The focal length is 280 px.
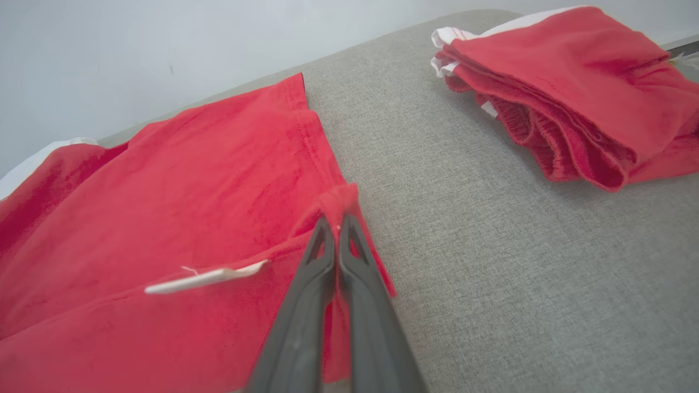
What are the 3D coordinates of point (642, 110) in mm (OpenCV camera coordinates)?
(163, -48, 151)

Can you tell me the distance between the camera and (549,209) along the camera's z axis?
0.514 feet

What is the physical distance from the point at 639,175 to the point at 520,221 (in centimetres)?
6.4

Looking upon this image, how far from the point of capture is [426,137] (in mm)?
207

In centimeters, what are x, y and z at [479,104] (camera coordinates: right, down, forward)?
(9.9, -7.0, 21.6)

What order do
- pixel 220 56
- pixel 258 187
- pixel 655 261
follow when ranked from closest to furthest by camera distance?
1. pixel 655 261
2. pixel 258 187
3. pixel 220 56

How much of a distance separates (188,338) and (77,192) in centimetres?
19.5

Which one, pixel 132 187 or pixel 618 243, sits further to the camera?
pixel 132 187

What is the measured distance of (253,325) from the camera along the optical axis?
0.465 ft

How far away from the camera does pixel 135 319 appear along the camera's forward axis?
0.151m

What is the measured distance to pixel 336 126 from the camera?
0.234 m

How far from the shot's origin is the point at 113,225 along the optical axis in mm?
205

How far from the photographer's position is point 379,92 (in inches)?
10.02

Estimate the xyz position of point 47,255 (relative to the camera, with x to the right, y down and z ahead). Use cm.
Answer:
(-23.7, 4.6, 20.1)

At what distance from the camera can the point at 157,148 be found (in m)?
0.251

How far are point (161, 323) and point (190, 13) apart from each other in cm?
44.1

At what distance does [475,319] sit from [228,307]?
0.426ft

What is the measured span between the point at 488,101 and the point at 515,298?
0.145 meters

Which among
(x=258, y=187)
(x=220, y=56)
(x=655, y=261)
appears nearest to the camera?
(x=655, y=261)

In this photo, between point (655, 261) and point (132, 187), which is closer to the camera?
point (655, 261)

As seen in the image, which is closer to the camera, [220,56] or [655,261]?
[655,261]

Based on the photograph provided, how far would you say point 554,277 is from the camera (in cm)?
13.4

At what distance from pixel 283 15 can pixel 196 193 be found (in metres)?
0.360
